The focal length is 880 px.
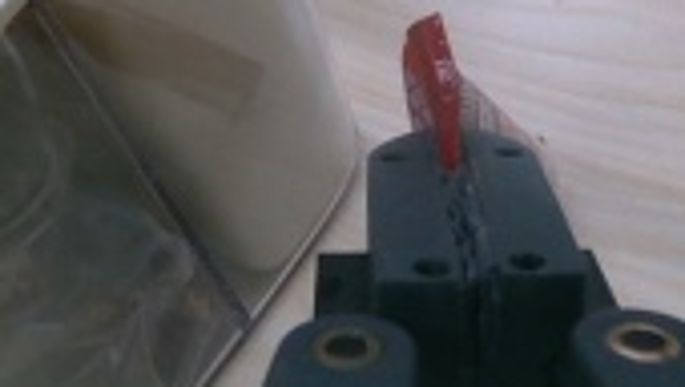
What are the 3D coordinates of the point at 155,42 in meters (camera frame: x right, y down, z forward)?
(-0.038, -0.031, 0.176)

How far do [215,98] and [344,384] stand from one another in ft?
0.449

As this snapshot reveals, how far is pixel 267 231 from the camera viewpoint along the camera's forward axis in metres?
0.229

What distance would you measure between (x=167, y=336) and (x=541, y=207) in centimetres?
13.7

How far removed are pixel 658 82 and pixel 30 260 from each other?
0.586 feet

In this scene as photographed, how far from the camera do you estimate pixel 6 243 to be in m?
0.169

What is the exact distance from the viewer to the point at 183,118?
19.2 centimetres

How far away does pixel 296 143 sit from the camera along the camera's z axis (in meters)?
0.225

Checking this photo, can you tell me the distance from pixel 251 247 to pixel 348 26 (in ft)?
0.361

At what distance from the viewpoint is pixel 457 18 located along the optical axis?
29.4 cm

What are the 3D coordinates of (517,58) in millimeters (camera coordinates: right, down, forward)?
(56, -43, 275)

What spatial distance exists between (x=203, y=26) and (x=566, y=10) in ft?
0.473

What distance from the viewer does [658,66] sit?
0.841 ft

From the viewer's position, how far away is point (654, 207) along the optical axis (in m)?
0.227

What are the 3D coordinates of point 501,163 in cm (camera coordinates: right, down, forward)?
(1.9, -0.4, 10.3)

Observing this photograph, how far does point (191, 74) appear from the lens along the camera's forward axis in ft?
0.615

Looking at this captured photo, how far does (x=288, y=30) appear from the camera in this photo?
209 millimetres

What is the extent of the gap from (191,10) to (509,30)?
0.445ft
